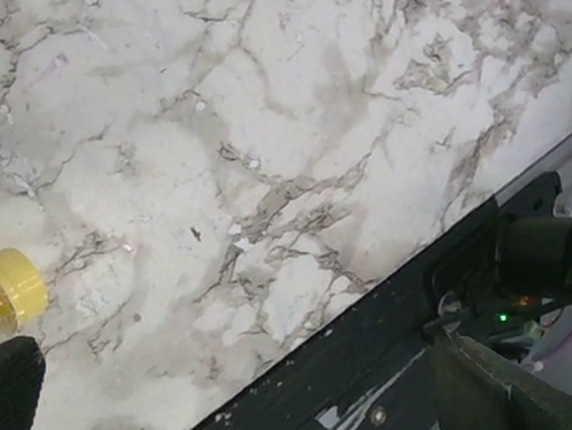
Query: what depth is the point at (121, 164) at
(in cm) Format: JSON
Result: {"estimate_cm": 32.5}
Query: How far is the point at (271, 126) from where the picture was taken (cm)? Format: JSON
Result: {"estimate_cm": 38.9}
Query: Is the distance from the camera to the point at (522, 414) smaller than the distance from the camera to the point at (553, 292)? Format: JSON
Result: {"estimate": true}
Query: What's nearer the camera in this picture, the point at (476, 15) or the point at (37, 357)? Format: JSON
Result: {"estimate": "point at (37, 357)"}
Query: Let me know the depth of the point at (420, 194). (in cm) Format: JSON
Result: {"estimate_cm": 48.3}
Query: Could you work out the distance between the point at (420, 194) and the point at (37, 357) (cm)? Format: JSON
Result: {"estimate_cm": 37.1}
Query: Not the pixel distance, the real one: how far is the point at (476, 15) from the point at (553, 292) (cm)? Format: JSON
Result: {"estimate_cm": 21.2}
